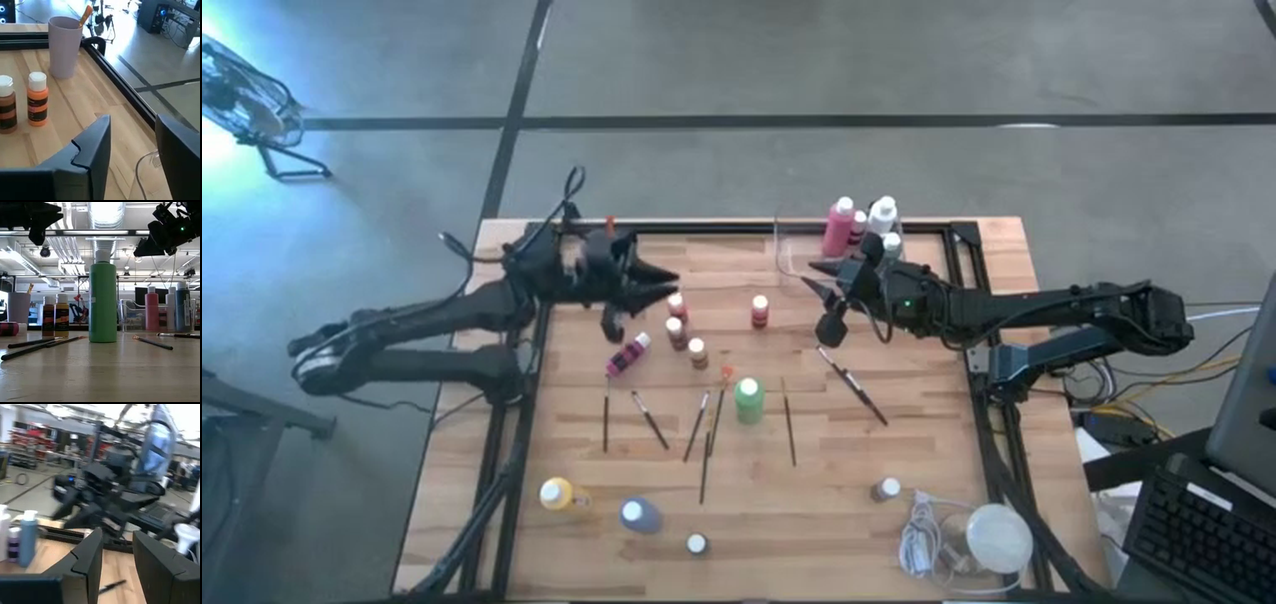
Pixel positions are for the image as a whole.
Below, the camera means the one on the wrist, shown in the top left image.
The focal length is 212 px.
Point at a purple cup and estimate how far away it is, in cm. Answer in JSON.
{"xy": [63, 46], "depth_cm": 46.5}
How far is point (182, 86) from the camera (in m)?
2.346
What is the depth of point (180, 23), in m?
3.427
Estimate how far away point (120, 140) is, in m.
0.398
